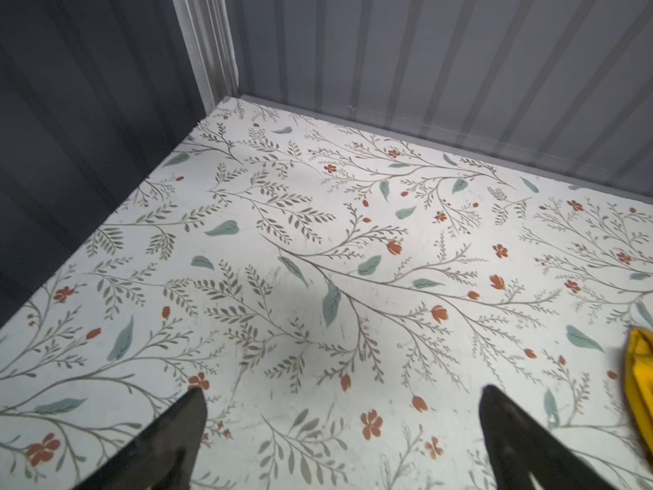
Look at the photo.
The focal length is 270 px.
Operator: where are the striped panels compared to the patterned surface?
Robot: along its back and left sides
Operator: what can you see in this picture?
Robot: a white surface with a floral print, grey striped panels around it, something yellow at the right edge and two dark gripper fingers.
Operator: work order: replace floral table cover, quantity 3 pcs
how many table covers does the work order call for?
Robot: 3 pcs
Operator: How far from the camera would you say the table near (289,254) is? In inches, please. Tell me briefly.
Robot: Looks like 10.6 inches.
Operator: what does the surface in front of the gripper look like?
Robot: white with a leafy floral print
